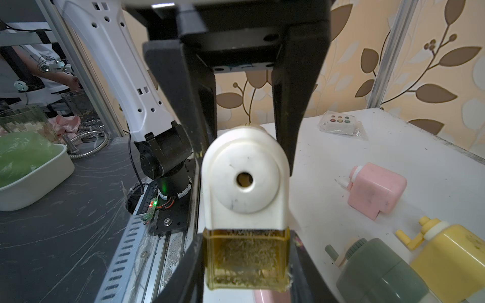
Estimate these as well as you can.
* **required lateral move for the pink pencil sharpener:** right
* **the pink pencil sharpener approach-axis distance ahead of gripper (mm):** 167
